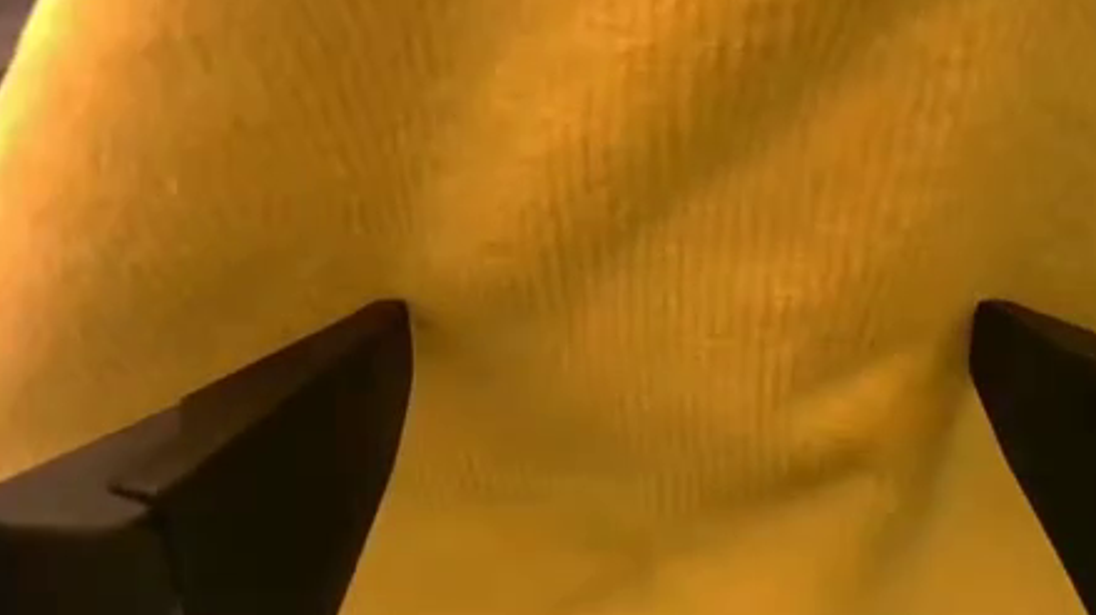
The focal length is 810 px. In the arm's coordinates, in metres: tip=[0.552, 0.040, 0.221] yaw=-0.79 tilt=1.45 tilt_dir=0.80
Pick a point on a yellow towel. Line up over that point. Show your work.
Yellow towel: pixel (691, 63)
Going straight down, the gripper lands at: (696, 353)
Offset right in the image ≈ 0.004 m
Offset up in the image ≈ -0.002 m
Image right, in the arm's axes = (cos(yaw), sin(yaw)) = (cos(-0.79), sin(-0.79)) = (0.704, -0.710)
Image up, in the arm's axes = (-sin(yaw), cos(yaw)) = (0.710, 0.704)
Move = offset right · image right + offset up · image up = 0.004 · (0.704, -0.710) + (-0.002) · (0.710, 0.704) = (0.001, -0.004) m
New position = tip + move = (0.552, 0.040) + (0.001, -0.004) = (0.553, 0.036) m
Length of the move = √(0.001² + (-0.004)²) = 0.004 m
Lined up before moving (within 0.02 m)? 0.004 < 0.02, so yes
